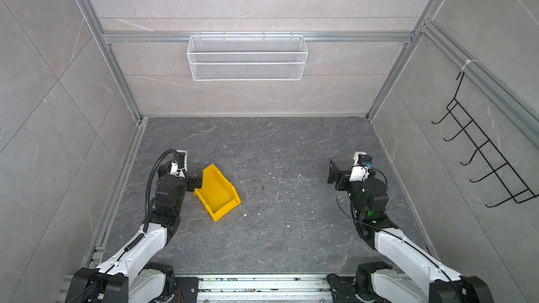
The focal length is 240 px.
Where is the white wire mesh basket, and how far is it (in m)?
(207, 61), 0.904 m
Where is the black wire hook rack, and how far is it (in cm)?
(518, 191), 59.9 cm
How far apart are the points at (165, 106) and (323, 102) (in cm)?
79.1
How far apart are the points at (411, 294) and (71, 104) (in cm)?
106.2
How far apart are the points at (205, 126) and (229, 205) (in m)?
0.449
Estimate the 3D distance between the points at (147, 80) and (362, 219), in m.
1.002
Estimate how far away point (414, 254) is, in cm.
51.2
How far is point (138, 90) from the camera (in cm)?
115.1
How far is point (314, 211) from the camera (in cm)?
91.6
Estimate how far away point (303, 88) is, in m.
1.152
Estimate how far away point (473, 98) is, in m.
0.742
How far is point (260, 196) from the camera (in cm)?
95.6
